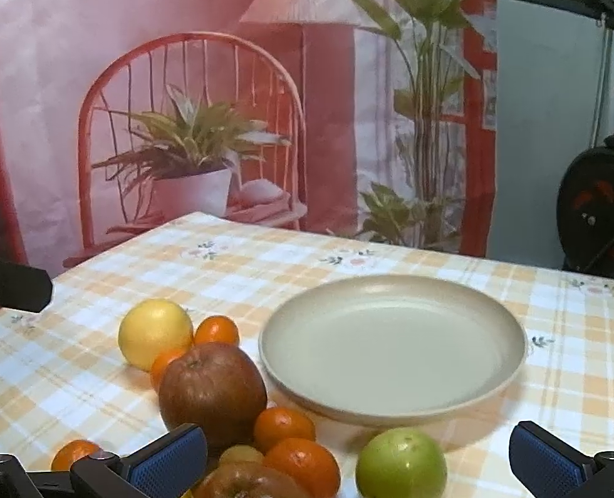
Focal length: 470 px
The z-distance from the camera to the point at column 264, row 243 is 614 millimeters.
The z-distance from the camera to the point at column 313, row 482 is 205 millimeters.
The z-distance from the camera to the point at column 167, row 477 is 102 millimeters.
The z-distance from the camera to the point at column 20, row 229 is 693 millimeters.
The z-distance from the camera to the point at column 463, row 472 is 231 millimeters.
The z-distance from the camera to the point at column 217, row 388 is 249 millimeters.
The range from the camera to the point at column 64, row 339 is 412 millimeters.
